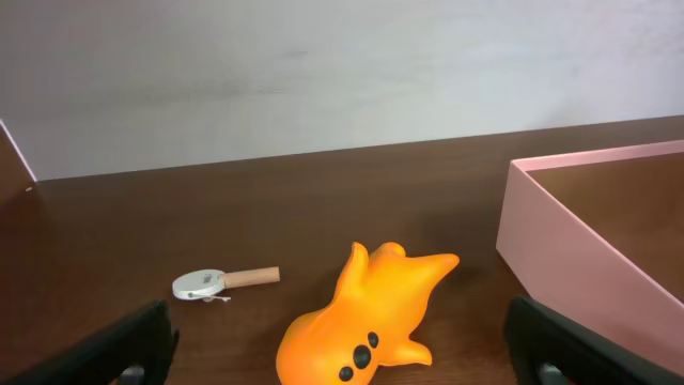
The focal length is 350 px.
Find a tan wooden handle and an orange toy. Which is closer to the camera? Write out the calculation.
Tan wooden handle: pixel (262, 276), depth: about 34.1 cm
Orange toy: pixel (345, 338), depth: about 21.4 cm
Compare the depths: 21.4 < 34.1
Closer to the camera: orange toy
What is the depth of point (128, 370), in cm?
7.8
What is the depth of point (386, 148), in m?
0.61
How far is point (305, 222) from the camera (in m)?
0.43
